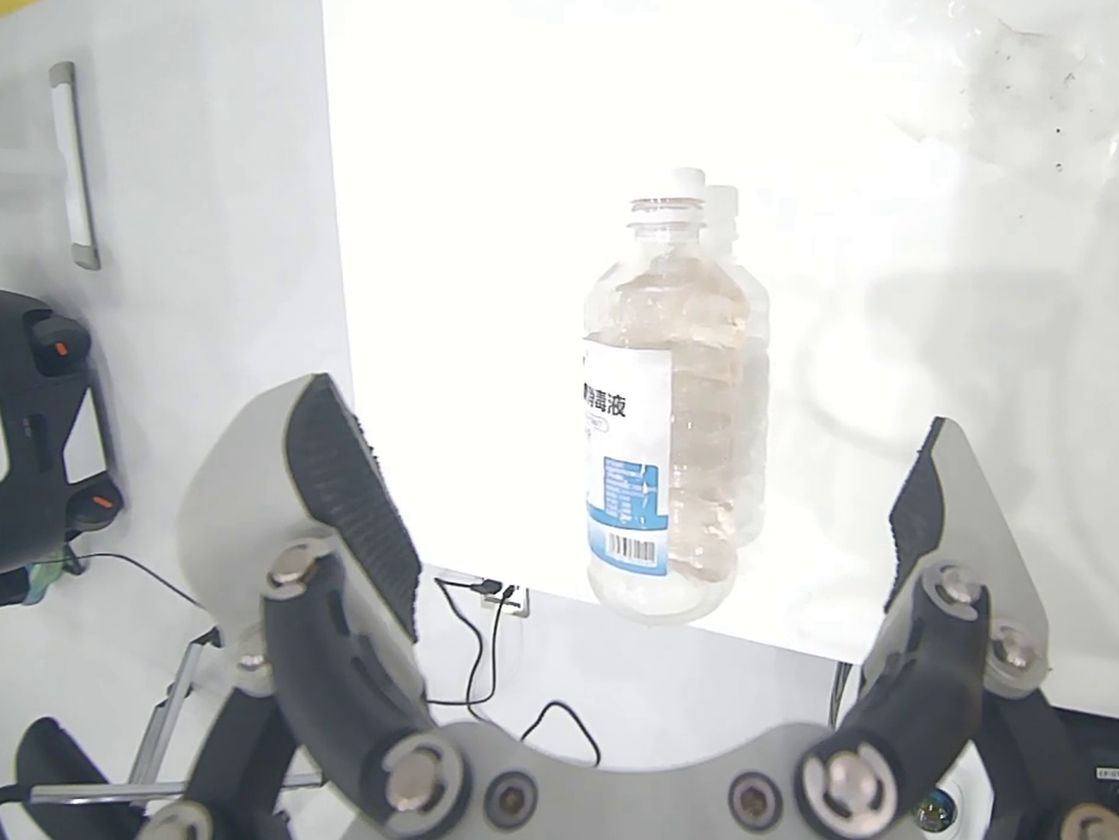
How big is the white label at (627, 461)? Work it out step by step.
Physical size ≈ 8.6 cm
Edge pixels: (627, 349), (627, 569)
Apparent size = 569 − 349 = 220 px
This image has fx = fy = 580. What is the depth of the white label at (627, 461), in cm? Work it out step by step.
Distance from the camera = focal length × physical size / apparent size = 580 × 8.6 / 220 = 22.7 cm
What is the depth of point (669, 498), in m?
0.220
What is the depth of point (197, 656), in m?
1.343
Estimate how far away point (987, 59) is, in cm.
20.2
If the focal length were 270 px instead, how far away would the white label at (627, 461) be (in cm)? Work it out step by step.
Distance from the camera = focal length × physical size / apparent size = 270 × 8.6 / 220 = 10.6 cm
